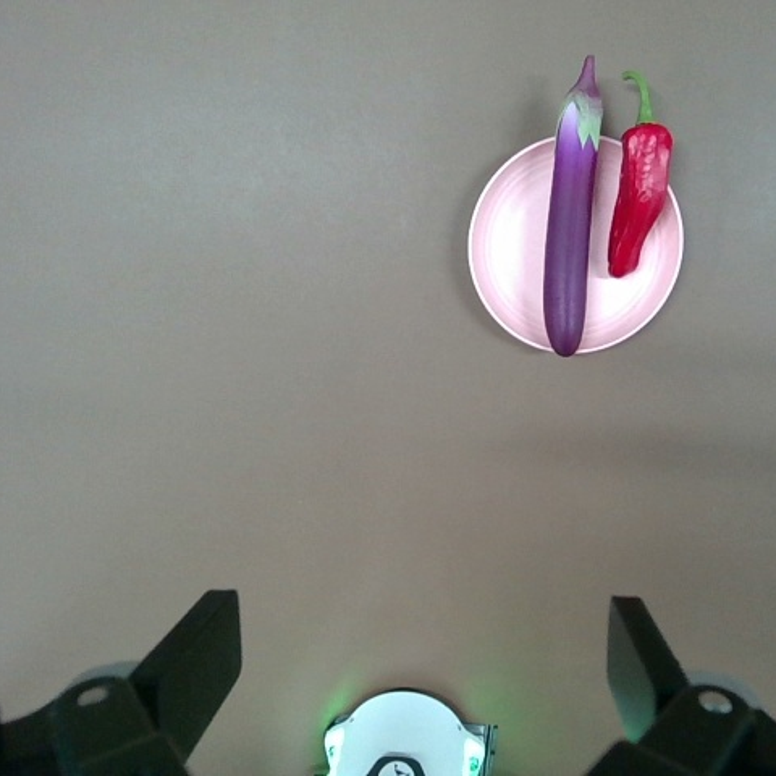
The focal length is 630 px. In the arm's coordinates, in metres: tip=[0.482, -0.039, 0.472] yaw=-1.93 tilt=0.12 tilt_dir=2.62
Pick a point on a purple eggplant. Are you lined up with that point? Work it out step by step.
Purple eggplant: pixel (568, 230)
Where the gripper would land: (462, 360)
Error right in the picture ≈ 0.095 m
Error up in the picture ≈ 0.123 m
Picture right, in the arm's axes = (cos(yaw), sin(yaw)) = (cos(-1.93), sin(-1.93)) = (-0.352, -0.936)
Picture up, in the arm's axes = (-sin(yaw), cos(yaw)) = (0.936, -0.352)
Move = error right × picture right + error up × picture up = 0.095 × (-0.352, -0.936) + 0.123 × (0.936, -0.352) = (0.082, -0.132) m
New position = tip + move = (0.482, -0.039) + (0.082, -0.132) = (0.564, -0.171) m
Length of the move = √(0.082² + (-0.132)²) = 0.155 m
Lined up (within 0.02 m)? 0.155 ≥ 0.02, so no
